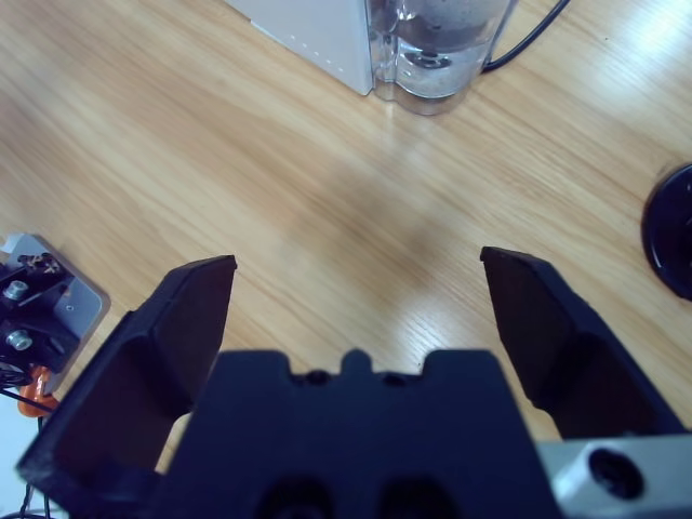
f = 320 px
Relative to the camera, the point at x=384, y=45 sits at a depth of 205 mm.
Relative to the camera, the tank at pixel x=433, y=49 sits at a depth of 188 mm.
Relative to the camera, the point at x=654, y=220 sits at a depth of 234 mm.
